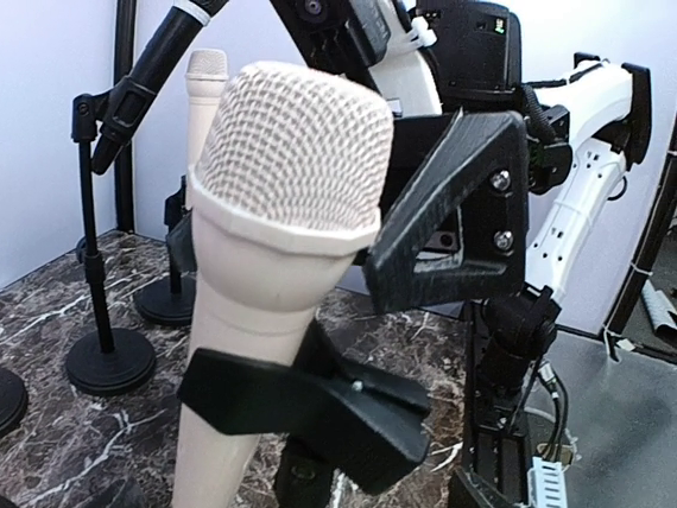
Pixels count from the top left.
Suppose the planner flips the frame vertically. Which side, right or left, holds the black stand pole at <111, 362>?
left
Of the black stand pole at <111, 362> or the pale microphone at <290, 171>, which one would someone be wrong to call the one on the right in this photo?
the black stand pole
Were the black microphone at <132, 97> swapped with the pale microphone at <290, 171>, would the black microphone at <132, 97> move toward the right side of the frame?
yes
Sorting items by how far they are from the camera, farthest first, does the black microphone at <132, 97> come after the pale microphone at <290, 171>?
no
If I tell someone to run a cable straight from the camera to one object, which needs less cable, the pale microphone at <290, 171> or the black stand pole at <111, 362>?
the pale microphone
